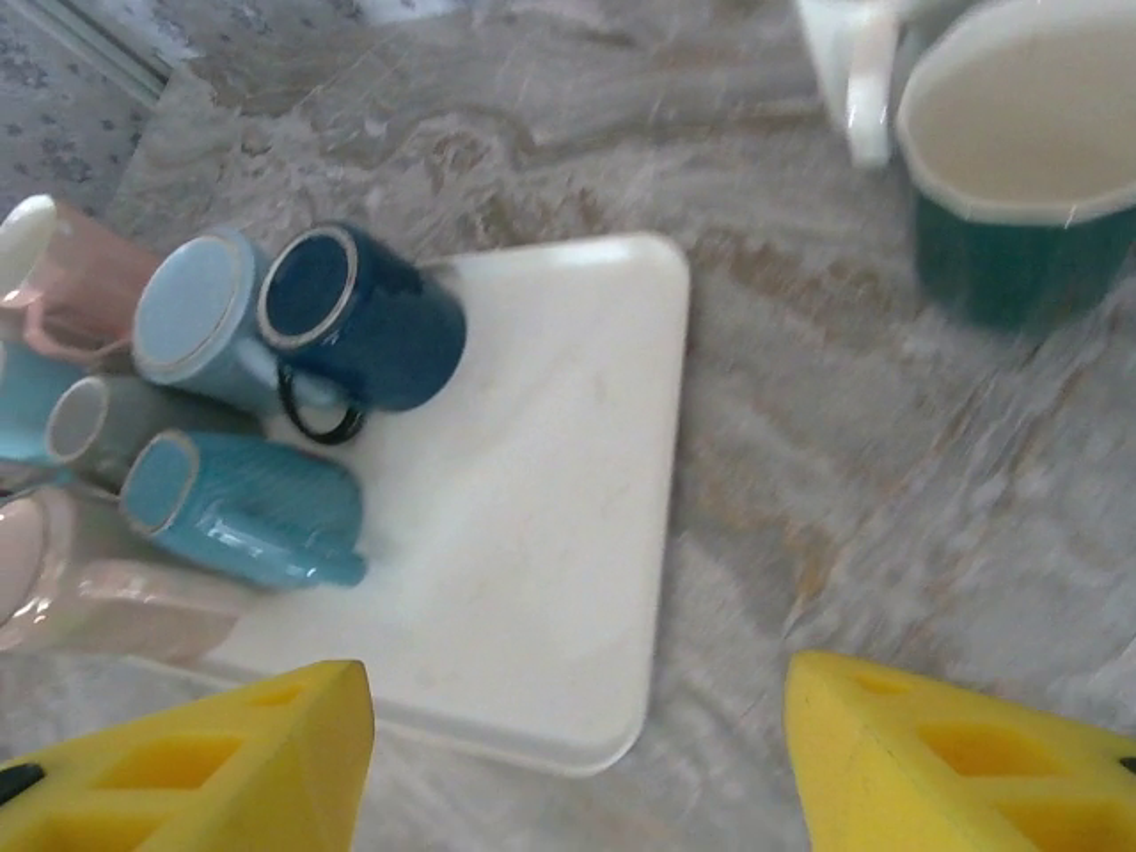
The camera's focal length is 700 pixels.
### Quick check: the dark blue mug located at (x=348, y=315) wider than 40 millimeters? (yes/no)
Yes.

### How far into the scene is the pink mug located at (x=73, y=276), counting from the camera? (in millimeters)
474 millimeters.

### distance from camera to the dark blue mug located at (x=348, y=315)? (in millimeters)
348 millimeters.

